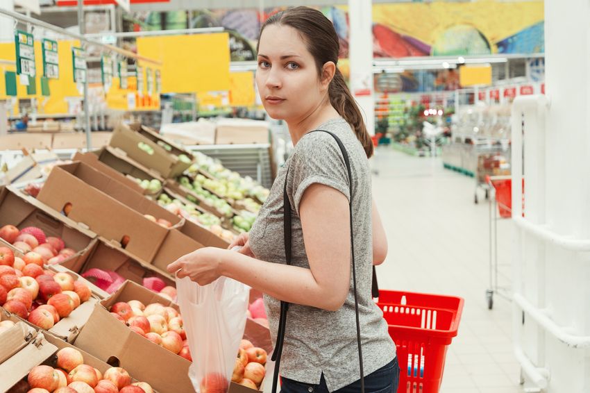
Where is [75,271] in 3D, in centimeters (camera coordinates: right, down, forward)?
(-102, 35, 312)

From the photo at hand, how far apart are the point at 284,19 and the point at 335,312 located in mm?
660

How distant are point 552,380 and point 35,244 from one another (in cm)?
259

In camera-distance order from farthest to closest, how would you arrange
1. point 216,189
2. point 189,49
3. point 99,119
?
point 99,119 > point 189,49 > point 216,189

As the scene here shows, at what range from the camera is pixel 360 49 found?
13.7 meters

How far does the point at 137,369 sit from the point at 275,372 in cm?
75

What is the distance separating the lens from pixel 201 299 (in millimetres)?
1869

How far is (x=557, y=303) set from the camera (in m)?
3.22

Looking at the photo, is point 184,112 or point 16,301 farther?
point 184,112

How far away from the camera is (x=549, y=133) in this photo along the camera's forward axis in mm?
3229

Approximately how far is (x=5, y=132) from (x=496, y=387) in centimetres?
473

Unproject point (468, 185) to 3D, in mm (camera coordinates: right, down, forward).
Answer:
(3779, -250, 14609)

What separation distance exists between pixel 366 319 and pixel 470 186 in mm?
13286

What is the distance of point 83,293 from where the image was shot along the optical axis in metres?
2.64

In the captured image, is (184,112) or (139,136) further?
(184,112)

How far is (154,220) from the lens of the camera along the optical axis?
3475 mm

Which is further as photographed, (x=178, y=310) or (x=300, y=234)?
(x=178, y=310)

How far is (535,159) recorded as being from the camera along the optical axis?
3371 millimetres

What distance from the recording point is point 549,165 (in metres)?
3.27

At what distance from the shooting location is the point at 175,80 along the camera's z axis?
9.30 m

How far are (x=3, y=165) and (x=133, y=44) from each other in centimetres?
1748

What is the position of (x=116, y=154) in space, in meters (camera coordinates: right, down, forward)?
(-1.26, -0.30, 4.75)

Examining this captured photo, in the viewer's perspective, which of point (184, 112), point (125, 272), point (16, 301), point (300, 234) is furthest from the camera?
point (184, 112)
